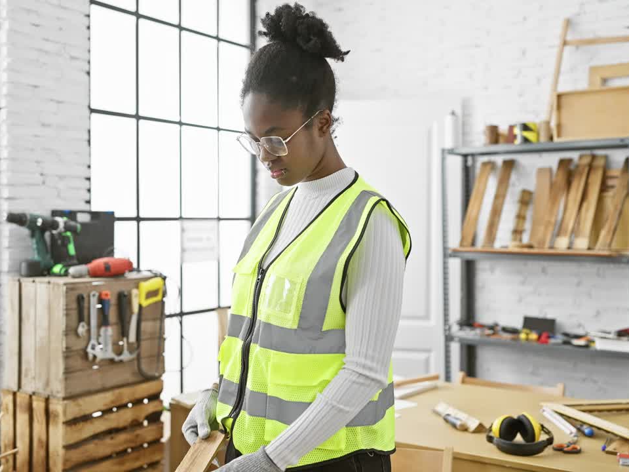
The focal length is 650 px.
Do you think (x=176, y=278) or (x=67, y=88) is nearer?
(x=67, y=88)

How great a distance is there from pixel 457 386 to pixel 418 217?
1.78m

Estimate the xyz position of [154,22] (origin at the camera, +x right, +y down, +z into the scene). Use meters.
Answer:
(-0.97, -1.29, 3.89)

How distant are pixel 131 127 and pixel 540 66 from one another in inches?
104

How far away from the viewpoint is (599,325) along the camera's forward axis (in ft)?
13.8

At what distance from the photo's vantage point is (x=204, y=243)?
168 inches

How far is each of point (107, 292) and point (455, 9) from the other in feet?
10.4

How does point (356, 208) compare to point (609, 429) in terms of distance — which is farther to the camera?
point (609, 429)

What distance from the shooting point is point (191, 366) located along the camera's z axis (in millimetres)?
4214

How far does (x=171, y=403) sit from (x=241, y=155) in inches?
82.4

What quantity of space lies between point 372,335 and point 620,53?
372 centimetres

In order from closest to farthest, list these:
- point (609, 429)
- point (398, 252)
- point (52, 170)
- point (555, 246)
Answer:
point (398, 252)
point (609, 429)
point (52, 170)
point (555, 246)

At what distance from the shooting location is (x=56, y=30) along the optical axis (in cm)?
314

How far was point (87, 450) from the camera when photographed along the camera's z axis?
2.74 metres

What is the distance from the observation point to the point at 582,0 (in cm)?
422

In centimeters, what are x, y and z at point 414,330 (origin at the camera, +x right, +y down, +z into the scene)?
(69, 65, 453)

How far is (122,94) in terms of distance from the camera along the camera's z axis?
3654 mm

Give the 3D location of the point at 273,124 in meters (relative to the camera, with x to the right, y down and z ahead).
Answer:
(-0.08, -0.21, 1.21)

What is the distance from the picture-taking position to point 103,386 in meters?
2.82

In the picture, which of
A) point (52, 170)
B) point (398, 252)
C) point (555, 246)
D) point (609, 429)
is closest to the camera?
point (398, 252)

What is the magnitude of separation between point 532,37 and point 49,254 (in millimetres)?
3315

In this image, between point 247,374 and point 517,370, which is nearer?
point 247,374

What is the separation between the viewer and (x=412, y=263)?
14.9 ft
